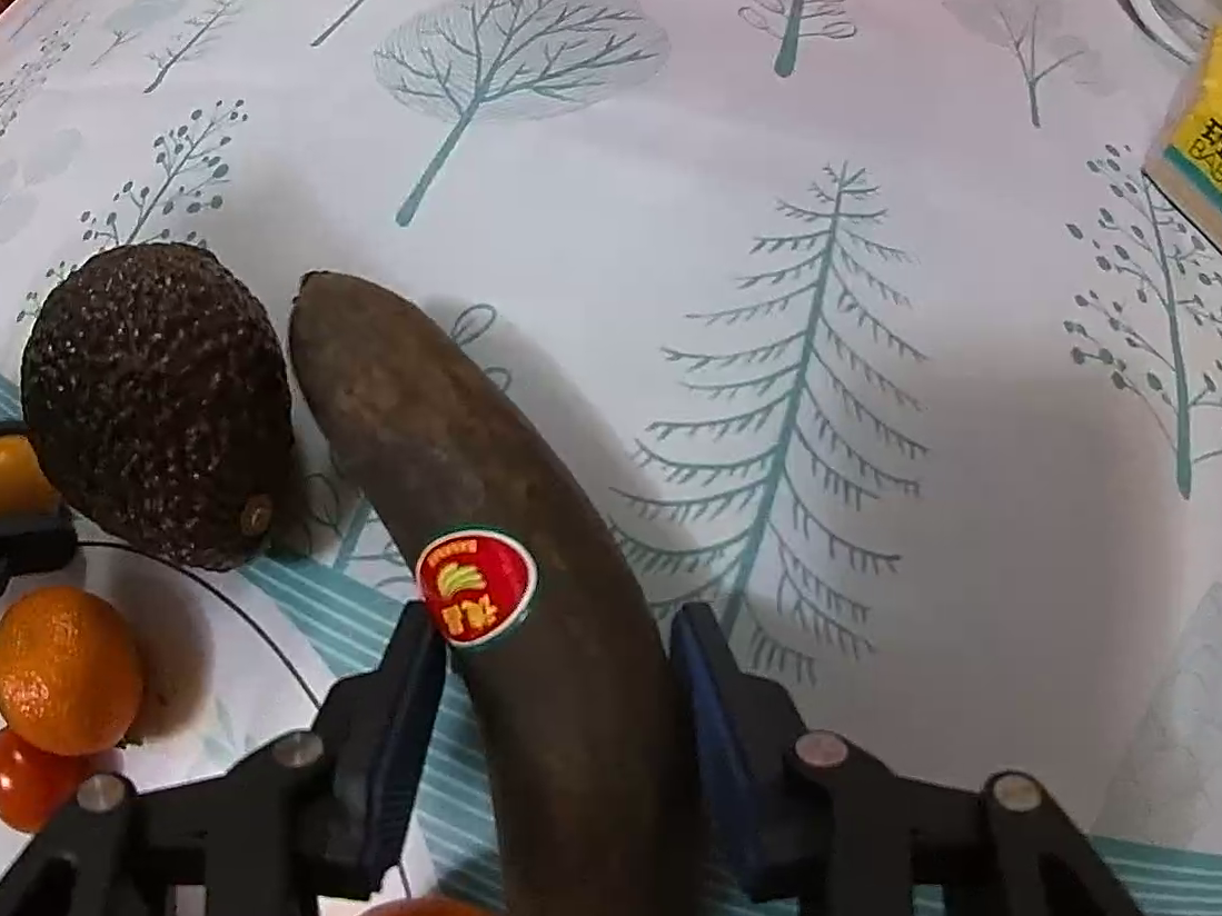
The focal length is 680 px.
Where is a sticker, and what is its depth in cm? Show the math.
Pixel: (476, 578)
Opposite edges: (454, 531), (504, 632)
Size in the image = sqrt((504 - 454)^2 + (632 - 531)^2) = 113 px
Actual size ≈ 1.8 cm
Distance = focal length * actual size / size in the image = 680 * 1.8 / 113 = 10.8 cm
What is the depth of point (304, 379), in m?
0.12
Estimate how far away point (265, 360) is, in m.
0.12
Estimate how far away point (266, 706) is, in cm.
13.1
